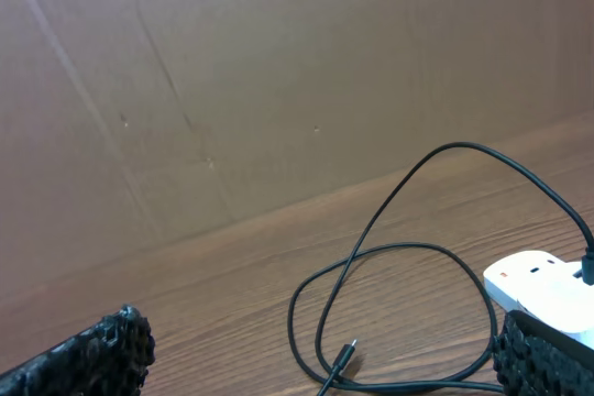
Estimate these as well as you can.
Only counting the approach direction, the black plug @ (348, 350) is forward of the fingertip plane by 0.149 m.
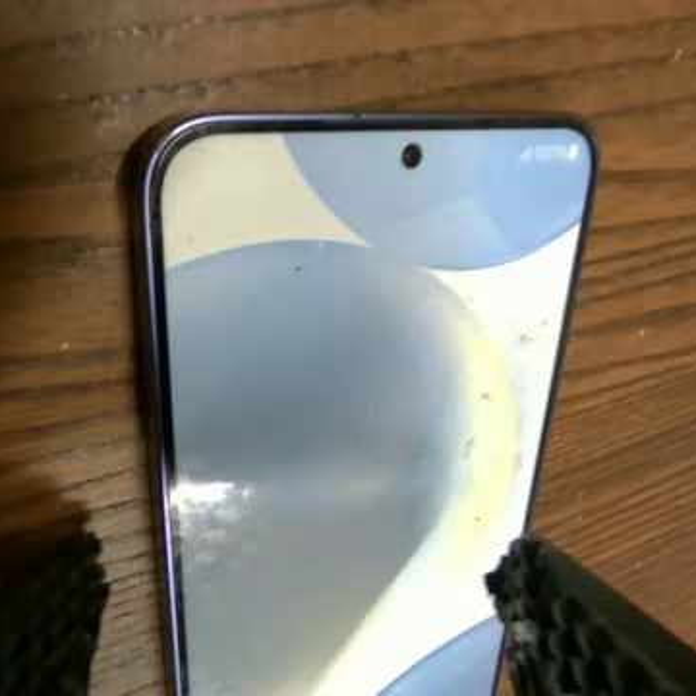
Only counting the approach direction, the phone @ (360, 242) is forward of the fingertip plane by 0.020 m.
